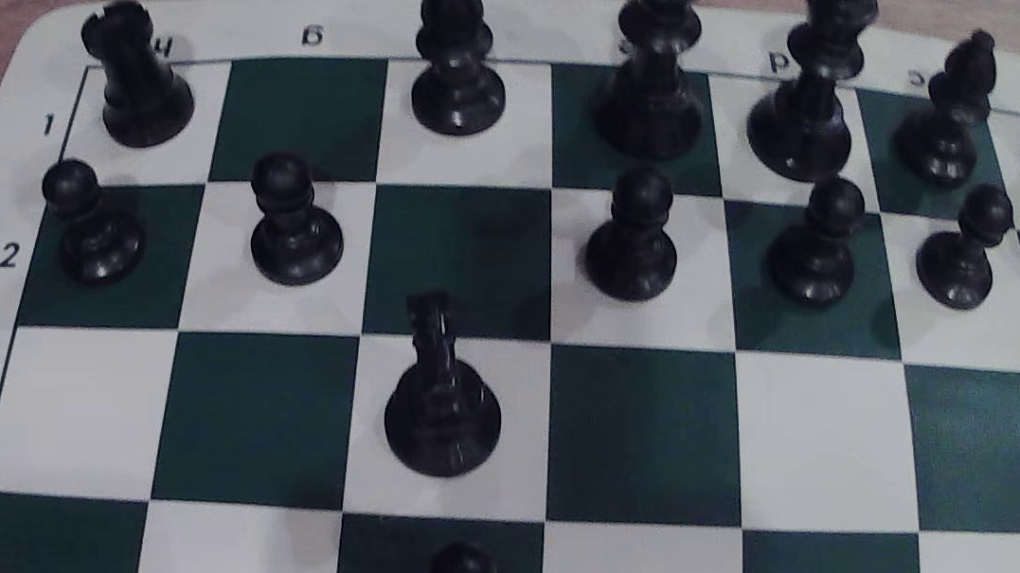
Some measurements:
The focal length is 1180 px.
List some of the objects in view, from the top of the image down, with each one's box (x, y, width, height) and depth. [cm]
1. black chess pawn: [81, 0, 114, 148]; 25.2 cm
2. black chess pawn: [893, 29, 104, 159]; 22.9 cm
3. black chess pawn: [250, 152, 94, 134]; 23.5 cm
4. black chess pawn: [42, 158, 104, 127]; 24.3 cm
5. black chess pawn: [583, 166, 94, 135]; 22.4 cm
6. black chess pawn: [766, 177, 100, 131]; 22.0 cm
7. black chess pawn: [916, 184, 97, 127]; 21.7 cm
8. black chess pawn: [384, 292, 117, 185]; 21.0 cm

